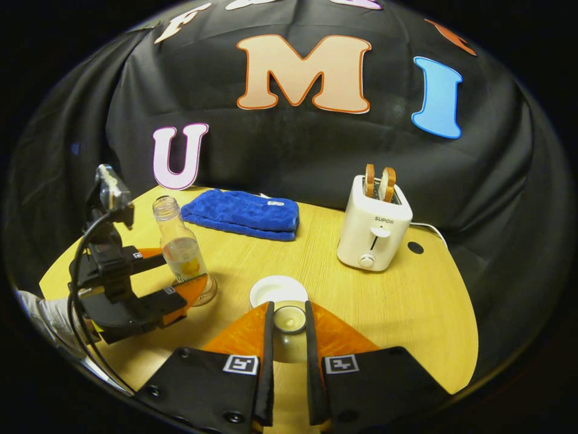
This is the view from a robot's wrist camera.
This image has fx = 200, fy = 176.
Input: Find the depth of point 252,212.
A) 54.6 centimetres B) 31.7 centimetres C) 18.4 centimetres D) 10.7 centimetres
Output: A
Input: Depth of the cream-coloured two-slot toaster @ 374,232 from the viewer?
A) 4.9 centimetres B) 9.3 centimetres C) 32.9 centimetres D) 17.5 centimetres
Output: C
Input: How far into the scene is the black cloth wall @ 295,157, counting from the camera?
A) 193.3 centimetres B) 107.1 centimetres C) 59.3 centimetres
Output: C
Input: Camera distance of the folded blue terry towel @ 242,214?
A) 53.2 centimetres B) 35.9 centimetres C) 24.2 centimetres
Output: A
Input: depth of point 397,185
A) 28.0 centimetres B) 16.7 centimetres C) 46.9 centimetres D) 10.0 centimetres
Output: C
